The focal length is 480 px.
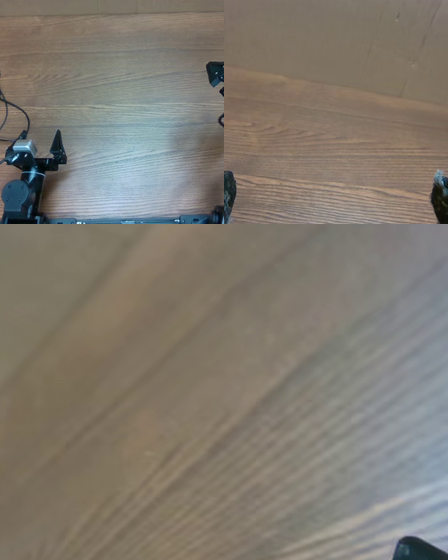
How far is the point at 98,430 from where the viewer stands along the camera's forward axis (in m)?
0.532

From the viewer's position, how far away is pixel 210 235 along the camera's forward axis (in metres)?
0.474

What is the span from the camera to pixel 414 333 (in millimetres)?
335

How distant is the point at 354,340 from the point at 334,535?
13.7 centimetres

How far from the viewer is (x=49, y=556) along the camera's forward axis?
548 millimetres

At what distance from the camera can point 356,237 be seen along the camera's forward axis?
0.374 m

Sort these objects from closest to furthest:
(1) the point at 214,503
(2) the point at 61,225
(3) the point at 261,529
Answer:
(3) the point at 261,529, (1) the point at 214,503, (2) the point at 61,225

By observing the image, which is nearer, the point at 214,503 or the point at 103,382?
the point at 214,503

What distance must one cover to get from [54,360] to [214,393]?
0.961 feet

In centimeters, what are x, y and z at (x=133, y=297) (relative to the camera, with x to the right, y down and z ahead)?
(-10.3, -10.7, 53.7)

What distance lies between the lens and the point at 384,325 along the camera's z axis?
1.143 feet

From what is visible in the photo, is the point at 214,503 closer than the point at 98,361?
Yes

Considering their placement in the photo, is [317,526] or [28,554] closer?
[317,526]

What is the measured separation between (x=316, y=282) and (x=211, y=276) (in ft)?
0.376

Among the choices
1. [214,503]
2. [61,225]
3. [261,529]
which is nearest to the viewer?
[261,529]

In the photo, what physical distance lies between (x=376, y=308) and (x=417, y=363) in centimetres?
5.0

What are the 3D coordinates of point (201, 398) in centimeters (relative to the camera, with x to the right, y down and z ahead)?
(-2.2, 0.6, 44.3)

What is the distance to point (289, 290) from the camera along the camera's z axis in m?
0.404

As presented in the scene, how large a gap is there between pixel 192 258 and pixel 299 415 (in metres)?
0.207

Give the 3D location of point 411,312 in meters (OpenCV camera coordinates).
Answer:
(0.123, -0.053, 0.339)

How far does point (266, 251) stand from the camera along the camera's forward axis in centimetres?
42.7

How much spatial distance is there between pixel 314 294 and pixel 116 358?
0.244 m

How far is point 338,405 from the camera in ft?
1.176
